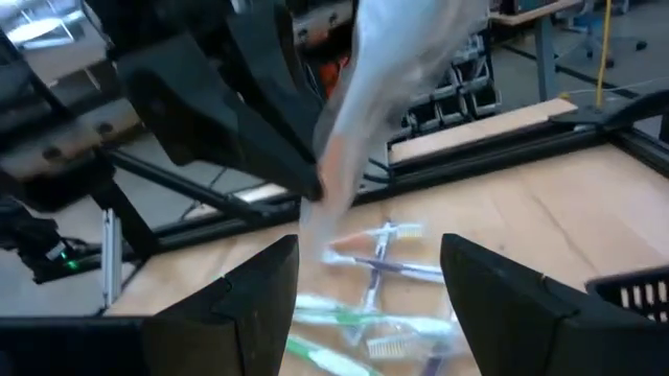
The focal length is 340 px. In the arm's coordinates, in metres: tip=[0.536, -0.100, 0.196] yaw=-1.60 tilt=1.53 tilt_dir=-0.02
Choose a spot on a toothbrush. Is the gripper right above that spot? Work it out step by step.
Toothbrush: at (324, 358)
Spot straight below the gripper: below the picture
Error right in the picture ~ -0.079 m
Error up in the picture ~ 0.118 m
Picture right, in the arm's axes = (cos(yaw), sin(yaw)) = (cos(-1.60), sin(-1.60)) = (-0.029, -1.000)
Picture up, in the arm's axes = (-sin(yaw), cos(yaw)) = (1.000, -0.029)
Move = error right * picture right + error up * picture up = -0.079 * (-0.029, -1.000) + 0.118 * (1.000, -0.029) = (0.120, 0.076) m
Target = tip + move = (0.536, -0.100) + (0.120, 0.076) = (0.656, -0.024) m
Length of the move = sqrt(0.120**2 + 0.076**2) = 0.142 m
Lined up (within 0.02 m)? 0.142 >= 0.02, so no
